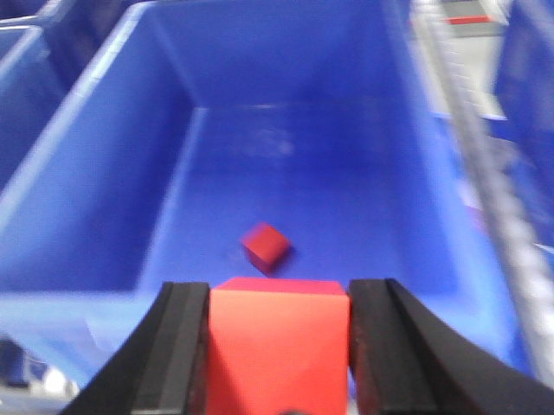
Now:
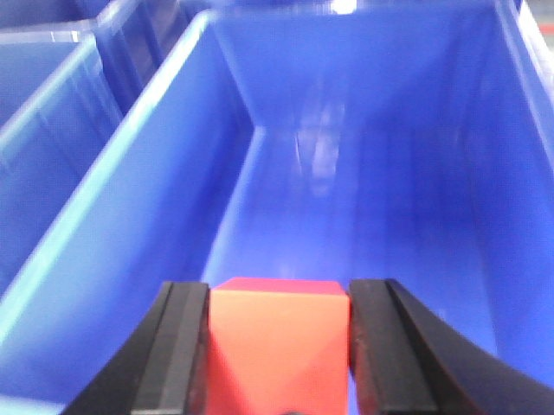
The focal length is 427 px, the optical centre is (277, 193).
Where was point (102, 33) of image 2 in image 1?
[44, 23]
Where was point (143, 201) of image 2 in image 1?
[93, 165]
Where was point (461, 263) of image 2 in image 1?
[371, 202]
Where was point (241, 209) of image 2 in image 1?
[186, 176]
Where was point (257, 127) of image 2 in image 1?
[198, 103]
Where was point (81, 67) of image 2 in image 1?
[27, 53]
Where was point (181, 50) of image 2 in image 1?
[119, 34]
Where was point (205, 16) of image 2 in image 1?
[141, 2]
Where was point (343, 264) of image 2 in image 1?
[275, 212]
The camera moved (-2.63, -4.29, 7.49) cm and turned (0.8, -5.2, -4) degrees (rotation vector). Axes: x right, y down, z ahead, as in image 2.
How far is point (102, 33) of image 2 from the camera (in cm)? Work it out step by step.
Match in image 1: (44, 23)
Lens distortion: small
Without the rotation = (44, 23) rotated by (-0.8, 5.2, 4) degrees = (105, 23)
Disparity in y = 23 - 33 = -10 px
Pixels from centre = 23 - 193 = -170 px
Depth = (focal length * move down - pixels from centre * move ahead) / disparity = (427 * (-4.29) - (-170) * 7.49) / (-10) = (-1831.83 - (-1273.3)) / (-10) = -558.53 / (-10) = 55.9 cm
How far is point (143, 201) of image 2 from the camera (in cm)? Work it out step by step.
Match in image 1: (93, 165)
Lens distortion: small
Without the rotation = (93, 165) rotated by (-0.8, 5.2, 4) degrees = (140, 161)
Disparity in y = 161 - 201 = -40 px
Pixels from centre = 161 - 193 = -32 px
Depth = (focal length * move down - pixels from centre * move ahead) / disparity = (427 * (-4.29) - (-32) * 7.49) / (-40) = (-1831.83 - (-239.68)) / (-40) = -1592.15 / (-40) = 39.8 cm
